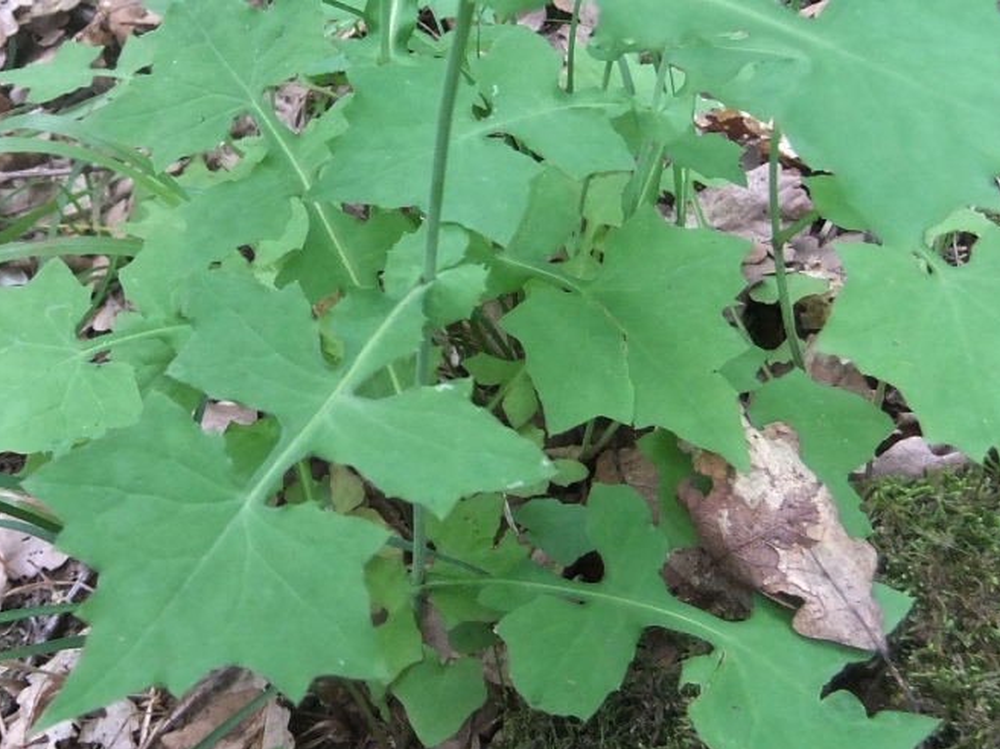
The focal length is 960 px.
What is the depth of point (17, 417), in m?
0.275
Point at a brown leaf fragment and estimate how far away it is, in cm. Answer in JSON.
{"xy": [787, 539], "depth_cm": 26.7}
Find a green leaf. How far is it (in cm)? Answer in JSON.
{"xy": [732, 678], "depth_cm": 24.5}
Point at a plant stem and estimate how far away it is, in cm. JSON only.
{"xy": [778, 250], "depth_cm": 30.4}
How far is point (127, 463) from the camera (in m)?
0.185
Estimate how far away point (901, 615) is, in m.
0.249
